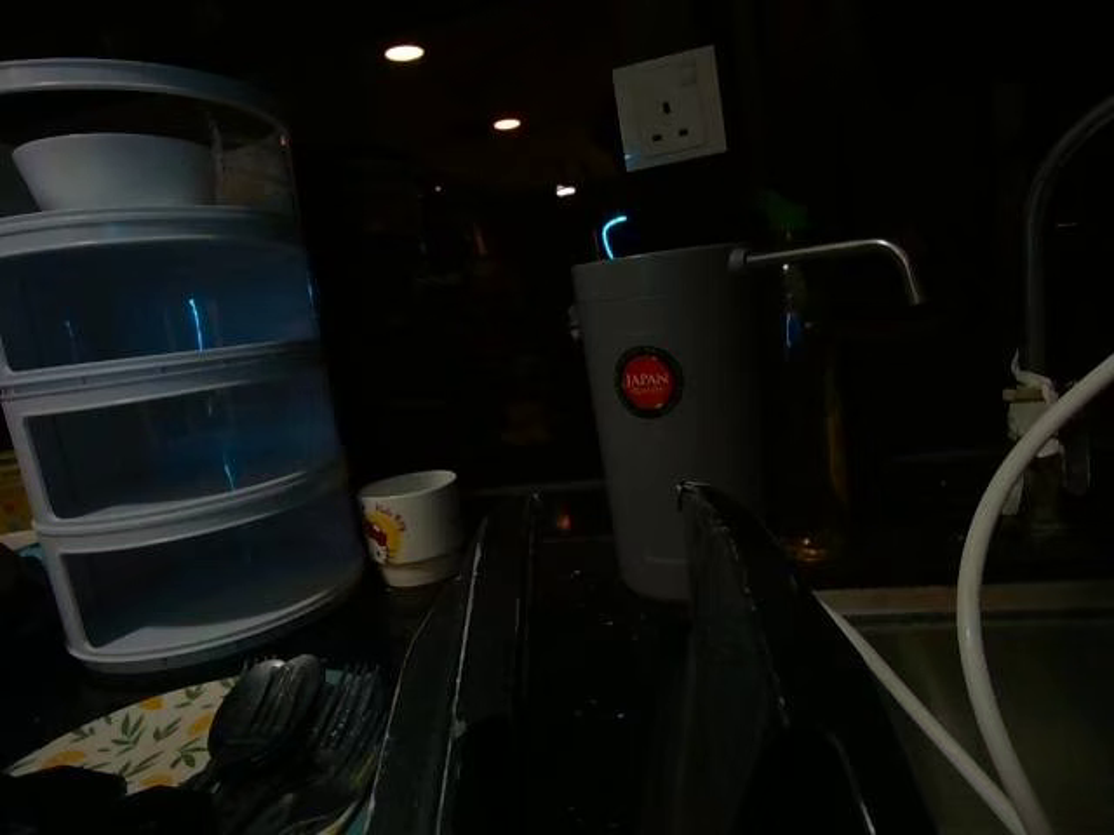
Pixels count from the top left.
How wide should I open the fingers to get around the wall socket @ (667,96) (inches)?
3.2 inches
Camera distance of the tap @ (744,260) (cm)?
44.5 centimetres
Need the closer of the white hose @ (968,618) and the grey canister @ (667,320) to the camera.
the white hose
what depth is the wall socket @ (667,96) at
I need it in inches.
22.0 inches
